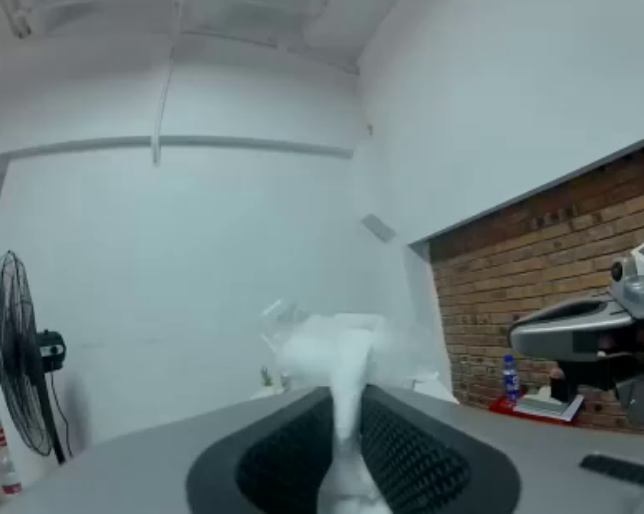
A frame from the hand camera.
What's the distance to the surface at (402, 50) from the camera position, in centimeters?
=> 153.8 centimeters
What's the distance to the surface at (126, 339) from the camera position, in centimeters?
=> 115.0 centimeters
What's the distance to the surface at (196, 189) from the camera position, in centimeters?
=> 146.3 centimeters
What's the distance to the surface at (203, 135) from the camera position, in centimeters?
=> 149.5 centimeters
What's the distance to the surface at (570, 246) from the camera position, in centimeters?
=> 83.5 centimeters
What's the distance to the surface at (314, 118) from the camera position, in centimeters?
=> 183.3 centimeters
